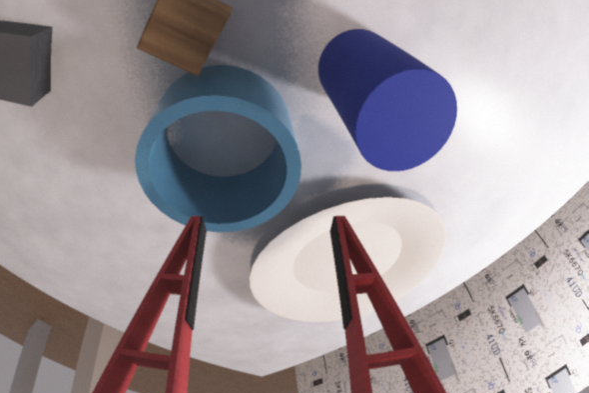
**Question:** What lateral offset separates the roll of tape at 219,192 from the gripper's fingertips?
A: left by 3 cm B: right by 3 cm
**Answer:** A

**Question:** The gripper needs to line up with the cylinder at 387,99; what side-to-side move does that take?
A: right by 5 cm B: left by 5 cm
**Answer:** A

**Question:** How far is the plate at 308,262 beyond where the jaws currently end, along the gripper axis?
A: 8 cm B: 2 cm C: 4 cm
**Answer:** A

